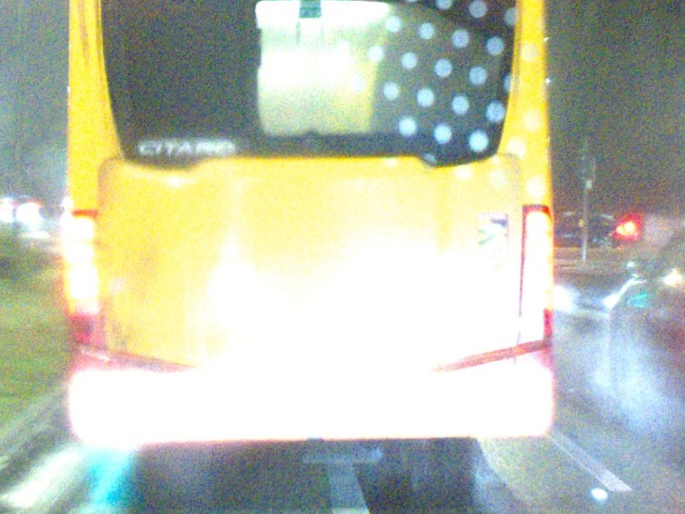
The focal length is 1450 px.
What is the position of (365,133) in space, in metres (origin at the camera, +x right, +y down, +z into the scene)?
(0.11, -0.58, 7.10)

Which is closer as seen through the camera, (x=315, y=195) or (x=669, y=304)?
(x=315, y=195)

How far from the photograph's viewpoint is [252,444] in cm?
709

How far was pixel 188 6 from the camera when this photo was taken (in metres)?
7.06

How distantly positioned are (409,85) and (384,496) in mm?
1944

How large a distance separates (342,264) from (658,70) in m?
4.74

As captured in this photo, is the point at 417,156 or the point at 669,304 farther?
the point at 669,304

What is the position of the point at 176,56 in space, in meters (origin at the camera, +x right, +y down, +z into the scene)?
(-0.81, -0.93, 7.04)

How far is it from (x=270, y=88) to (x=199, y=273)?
36.6 inches

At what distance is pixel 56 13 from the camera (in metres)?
6.98

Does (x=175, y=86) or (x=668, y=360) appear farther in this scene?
(x=668, y=360)

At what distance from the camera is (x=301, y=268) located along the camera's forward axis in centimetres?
712

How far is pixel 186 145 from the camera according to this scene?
7.08 m

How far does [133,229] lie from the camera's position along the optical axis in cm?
709

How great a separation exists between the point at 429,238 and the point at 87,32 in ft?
6.32

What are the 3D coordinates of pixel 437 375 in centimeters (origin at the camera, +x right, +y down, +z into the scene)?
(46, 56, 718)

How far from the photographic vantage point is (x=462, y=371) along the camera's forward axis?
7.19 metres

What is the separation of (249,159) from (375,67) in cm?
75

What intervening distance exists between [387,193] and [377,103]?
43 cm

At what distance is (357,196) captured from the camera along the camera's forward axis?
714cm

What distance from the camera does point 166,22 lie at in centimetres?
705
